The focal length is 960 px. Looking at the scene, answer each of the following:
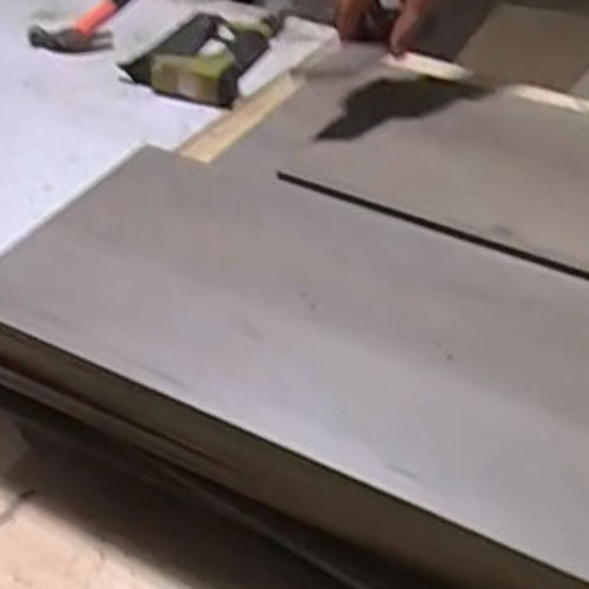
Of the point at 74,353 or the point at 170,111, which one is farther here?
the point at 170,111

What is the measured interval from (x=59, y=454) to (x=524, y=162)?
549mm

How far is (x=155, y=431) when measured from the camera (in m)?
0.597

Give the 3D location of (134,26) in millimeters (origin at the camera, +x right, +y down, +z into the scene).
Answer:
(-207, -346, 1230)

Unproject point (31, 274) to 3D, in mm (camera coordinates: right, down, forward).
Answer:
(-182, -14, 652)

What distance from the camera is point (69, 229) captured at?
27.64 inches

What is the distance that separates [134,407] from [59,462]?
111 mm

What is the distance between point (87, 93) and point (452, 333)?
655mm

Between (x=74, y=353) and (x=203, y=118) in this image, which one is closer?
(x=74, y=353)

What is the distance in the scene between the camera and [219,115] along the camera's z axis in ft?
3.552

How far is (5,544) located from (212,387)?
183mm

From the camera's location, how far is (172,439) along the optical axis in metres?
0.596

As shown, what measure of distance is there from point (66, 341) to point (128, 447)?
81 mm

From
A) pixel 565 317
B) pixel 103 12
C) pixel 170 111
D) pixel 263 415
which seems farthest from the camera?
pixel 103 12

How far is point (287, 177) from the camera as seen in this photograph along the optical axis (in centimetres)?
97.9

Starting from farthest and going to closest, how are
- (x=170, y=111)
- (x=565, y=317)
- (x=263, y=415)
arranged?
(x=170, y=111) > (x=565, y=317) > (x=263, y=415)

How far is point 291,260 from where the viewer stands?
0.662 meters

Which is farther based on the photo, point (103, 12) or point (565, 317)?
point (103, 12)

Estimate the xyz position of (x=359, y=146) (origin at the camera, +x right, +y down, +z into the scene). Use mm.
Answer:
(67, -153, 992)

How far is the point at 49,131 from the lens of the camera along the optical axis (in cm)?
109.2

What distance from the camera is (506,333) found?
2.005 ft

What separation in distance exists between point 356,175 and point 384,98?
0.142m

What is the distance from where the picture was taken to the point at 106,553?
627 mm
